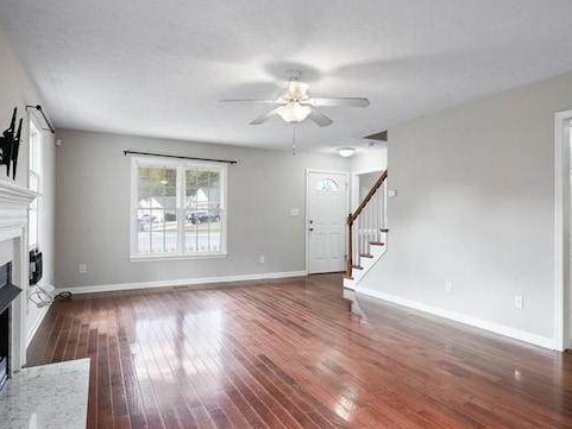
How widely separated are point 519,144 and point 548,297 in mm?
1536

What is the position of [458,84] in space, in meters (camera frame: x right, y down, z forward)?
(1.74, -1.30, 3.66)

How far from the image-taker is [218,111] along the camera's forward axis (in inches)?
181

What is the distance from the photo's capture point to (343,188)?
801 cm

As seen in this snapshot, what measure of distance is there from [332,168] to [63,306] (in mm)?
5449

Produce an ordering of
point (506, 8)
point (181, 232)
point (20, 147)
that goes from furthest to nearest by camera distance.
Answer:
point (181, 232) → point (20, 147) → point (506, 8)

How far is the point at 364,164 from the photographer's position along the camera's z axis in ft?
25.2

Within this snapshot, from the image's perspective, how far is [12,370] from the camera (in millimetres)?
2805

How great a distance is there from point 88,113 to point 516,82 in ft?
16.3

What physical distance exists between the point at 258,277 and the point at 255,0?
547cm

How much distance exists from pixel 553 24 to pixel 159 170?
5536mm

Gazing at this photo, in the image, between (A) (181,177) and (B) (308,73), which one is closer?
(B) (308,73)

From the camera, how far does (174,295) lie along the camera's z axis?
564 cm

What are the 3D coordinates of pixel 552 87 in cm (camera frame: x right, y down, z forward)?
(251, -120, 341)

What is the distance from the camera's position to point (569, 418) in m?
2.17

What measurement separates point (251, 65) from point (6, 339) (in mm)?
2929

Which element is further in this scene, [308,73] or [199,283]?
[199,283]

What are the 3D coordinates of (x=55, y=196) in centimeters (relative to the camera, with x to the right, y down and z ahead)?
(-344, -26, 551)

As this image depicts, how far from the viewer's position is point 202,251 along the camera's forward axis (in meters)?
6.61

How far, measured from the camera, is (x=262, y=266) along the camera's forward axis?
7.15m

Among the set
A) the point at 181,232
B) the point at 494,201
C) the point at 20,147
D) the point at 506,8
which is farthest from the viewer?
the point at 181,232

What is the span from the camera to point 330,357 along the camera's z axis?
3164 mm
